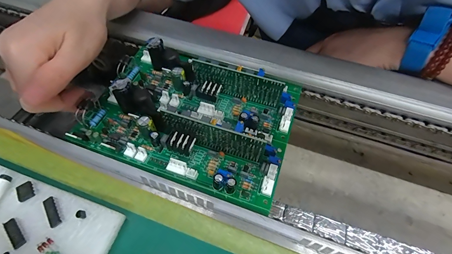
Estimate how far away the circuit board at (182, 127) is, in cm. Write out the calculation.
Endpoints: (75, 80), (284, 156)
Real size ≈ 19.5 cm
Apparent size = √((284 − 75)² + (156 − 80)²) = 222 px
Focal length ≈ 260 px
Distance = focal length × real size ÷ apparent size = 260 × 19.5 ÷ 222 = 22.8 cm
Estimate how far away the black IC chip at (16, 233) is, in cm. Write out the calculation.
Endpoints: (7, 221), (20, 246)
Real size ≈ 1.7 cm
Apparent size = √((20 − 7)² + (246 − 221)²) = 28 px
Distance = focal length × real size ÷ apparent size = 260 × 1.7 ÷ 28 = 15.8 cm
